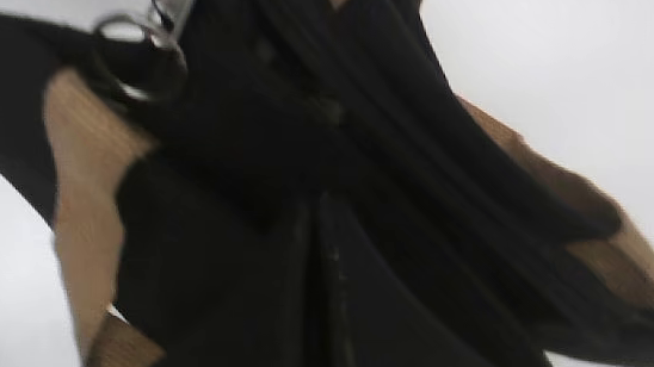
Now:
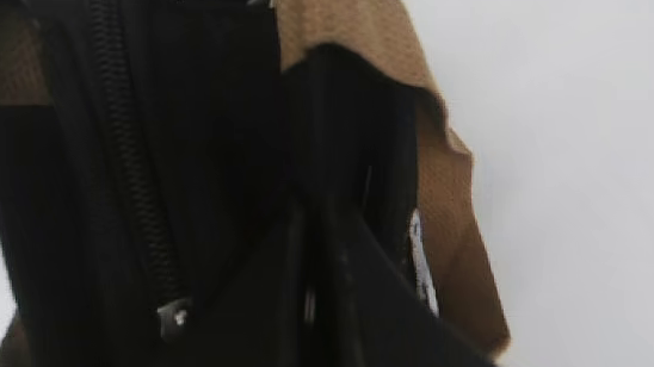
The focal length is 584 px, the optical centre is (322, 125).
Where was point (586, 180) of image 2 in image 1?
out of view
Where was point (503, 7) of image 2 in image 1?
out of view
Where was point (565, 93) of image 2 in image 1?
out of view
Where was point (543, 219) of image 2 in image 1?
out of view
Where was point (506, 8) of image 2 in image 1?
out of view
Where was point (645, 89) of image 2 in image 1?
out of view
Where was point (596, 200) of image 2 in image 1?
out of view
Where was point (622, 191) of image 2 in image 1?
out of view
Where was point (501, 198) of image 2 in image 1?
out of view
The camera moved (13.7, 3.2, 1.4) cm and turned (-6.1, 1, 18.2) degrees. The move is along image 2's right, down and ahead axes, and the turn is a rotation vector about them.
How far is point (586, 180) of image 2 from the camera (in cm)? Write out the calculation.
In image 1: out of view, so can't triangulate
Depth ≈ 35.1 cm
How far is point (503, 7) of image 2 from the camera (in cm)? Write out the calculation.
In image 1: out of view, so can't triangulate
Depth ≈ 35.6 cm
